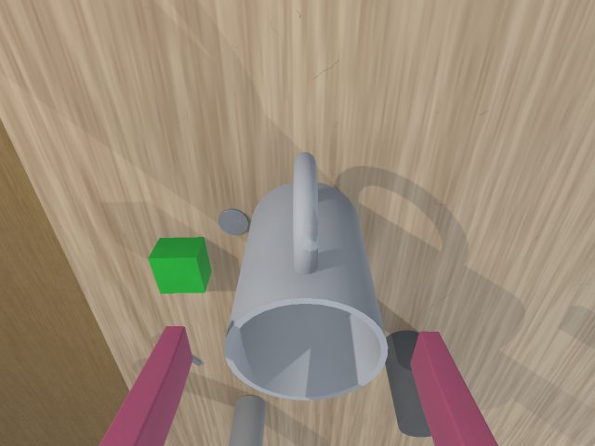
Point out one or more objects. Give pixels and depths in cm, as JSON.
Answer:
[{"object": "coin", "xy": [233, 221], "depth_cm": 22.9}, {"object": "cylinder", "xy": [404, 384], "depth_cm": 25.4}, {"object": "mug", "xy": [305, 333], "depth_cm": 20.5}, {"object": "block", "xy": [180, 265], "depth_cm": 22.5}]

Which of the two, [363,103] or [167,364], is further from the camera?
[363,103]

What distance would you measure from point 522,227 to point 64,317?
1764 millimetres

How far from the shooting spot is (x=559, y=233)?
0.233 m

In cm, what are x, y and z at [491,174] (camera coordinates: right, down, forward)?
(11.3, -2.9, 21.0)

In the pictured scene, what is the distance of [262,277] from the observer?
0.153m

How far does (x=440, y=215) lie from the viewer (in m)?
0.226

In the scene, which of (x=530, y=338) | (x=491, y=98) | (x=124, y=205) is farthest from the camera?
(x=530, y=338)

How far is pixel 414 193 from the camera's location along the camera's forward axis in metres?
0.218

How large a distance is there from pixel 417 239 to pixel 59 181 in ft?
0.744

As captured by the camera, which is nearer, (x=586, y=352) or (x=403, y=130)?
(x=403, y=130)

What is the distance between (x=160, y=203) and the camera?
0.224m

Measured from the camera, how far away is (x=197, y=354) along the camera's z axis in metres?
0.310

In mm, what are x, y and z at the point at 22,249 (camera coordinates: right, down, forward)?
(-1009, 97, 1317)

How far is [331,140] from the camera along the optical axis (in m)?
0.200

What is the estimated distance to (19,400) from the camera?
1901mm

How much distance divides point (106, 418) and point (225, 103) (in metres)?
2.369

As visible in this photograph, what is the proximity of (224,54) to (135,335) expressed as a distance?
9.28 inches
